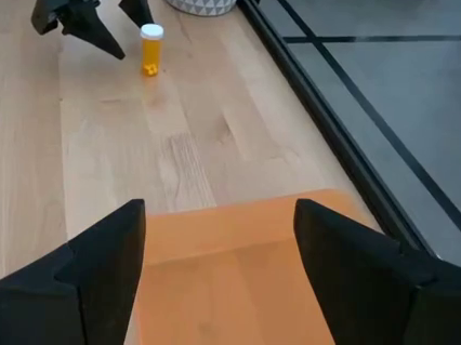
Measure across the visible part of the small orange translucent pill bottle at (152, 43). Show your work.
Physical size ≈ 6.3 cm
Edge pixels: (152, 24), (152, 75)
Size in pixels = 75 - 24 = 51 px
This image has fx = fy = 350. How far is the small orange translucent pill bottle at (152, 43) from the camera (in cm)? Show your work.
Distance = focal length × physical size / size in pixels = 350 × 6.3 / 51 = 43.2 cm
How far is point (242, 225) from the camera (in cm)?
28.7
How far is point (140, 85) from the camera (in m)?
0.436
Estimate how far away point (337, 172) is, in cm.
38.5
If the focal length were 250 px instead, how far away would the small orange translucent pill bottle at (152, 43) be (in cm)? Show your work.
Distance = focal length × physical size / size in pixels = 250 × 6.3 / 51 = 30.9 cm
